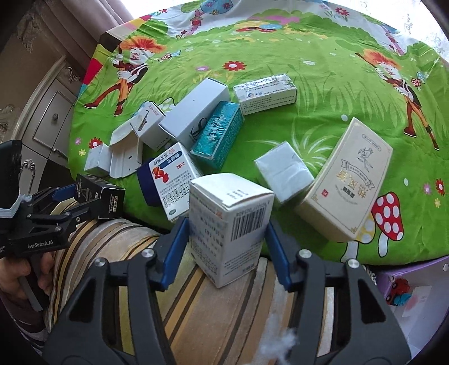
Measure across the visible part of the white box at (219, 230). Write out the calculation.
Real size ≈ 5.1 cm
Opposite edges: (189, 229), (265, 232)
Apparent size = √((265 − 189)² + (232 − 229)²) = 76 px
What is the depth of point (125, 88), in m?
0.306
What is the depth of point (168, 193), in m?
0.148
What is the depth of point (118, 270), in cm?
6.2
